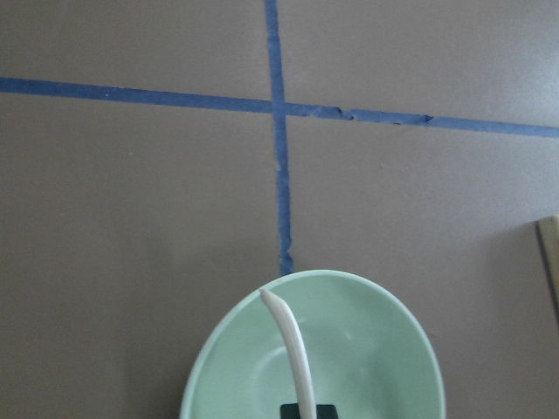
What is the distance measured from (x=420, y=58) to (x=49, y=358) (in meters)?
0.344

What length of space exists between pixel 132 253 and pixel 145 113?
91 millimetres

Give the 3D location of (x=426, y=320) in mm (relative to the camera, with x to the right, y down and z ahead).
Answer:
(104, 77, 288)

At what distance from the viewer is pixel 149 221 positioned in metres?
0.246

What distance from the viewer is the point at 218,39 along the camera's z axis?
0.954 feet

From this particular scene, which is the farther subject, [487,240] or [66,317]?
[487,240]

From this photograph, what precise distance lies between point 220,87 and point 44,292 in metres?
0.168

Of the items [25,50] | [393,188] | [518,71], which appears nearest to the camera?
[25,50]

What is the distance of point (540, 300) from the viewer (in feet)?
1.055

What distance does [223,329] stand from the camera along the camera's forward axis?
18.9cm

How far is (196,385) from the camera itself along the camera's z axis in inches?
7.29

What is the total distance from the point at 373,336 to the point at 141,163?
17.6 cm

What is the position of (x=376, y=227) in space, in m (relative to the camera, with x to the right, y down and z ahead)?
(0.069, 0.011, 0.293)

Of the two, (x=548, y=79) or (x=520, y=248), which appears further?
(x=548, y=79)

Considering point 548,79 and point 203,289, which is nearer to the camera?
point 203,289

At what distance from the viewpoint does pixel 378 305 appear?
224mm

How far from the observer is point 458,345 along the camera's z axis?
290 mm

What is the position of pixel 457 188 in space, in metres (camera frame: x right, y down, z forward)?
(0.141, -0.018, 0.323)

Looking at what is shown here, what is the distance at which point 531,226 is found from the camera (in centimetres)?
33.8

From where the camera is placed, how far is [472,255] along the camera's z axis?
31.3 cm

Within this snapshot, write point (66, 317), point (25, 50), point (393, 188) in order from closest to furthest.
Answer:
point (66, 317)
point (25, 50)
point (393, 188)

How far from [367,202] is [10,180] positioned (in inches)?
8.91
